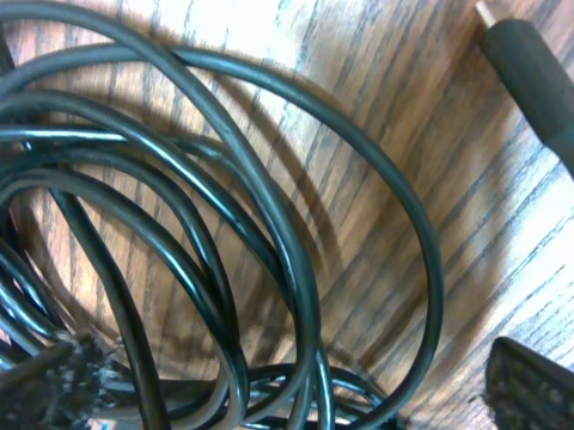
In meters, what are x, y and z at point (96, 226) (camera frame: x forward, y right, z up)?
(0.119, -0.057, -0.003)

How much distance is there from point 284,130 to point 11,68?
73mm

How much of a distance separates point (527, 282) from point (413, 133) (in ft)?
0.162

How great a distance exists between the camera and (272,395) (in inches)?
4.41

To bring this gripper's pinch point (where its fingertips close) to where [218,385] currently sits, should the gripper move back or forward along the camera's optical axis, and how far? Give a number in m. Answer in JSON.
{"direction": "forward", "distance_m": 0.018}

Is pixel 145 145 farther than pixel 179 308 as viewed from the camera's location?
No

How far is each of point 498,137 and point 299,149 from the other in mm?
46

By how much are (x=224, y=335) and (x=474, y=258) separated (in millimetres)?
67

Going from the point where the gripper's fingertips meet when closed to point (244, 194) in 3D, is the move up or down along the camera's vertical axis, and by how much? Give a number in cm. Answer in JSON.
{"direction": "up", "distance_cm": 4.0}

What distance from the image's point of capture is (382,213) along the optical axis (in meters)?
0.098

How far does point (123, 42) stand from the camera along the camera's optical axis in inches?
3.41

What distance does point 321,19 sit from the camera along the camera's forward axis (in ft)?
0.276

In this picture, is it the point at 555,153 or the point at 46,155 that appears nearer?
the point at 555,153

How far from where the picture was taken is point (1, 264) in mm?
117

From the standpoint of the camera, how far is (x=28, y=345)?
12.3 cm

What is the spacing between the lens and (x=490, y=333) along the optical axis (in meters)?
0.105

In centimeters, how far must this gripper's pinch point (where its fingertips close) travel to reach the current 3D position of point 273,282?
2.5

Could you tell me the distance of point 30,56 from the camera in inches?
4.03

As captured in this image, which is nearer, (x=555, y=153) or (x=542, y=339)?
(x=555, y=153)

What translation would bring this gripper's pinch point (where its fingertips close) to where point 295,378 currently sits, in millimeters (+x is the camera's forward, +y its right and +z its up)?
(8, -1, -9)

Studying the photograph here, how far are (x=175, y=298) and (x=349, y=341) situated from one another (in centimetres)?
5.6

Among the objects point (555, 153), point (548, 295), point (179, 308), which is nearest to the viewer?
point (555, 153)

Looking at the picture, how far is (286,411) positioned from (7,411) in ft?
0.265

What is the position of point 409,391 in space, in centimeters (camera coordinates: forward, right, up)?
(10.7, 3.4, -4.9)

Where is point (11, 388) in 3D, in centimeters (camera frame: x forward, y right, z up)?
(6.7, -4.7, -3.0)

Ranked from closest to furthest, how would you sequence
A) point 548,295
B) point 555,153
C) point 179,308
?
point 555,153 → point 548,295 → point 179,308

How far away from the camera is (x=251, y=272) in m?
0.114
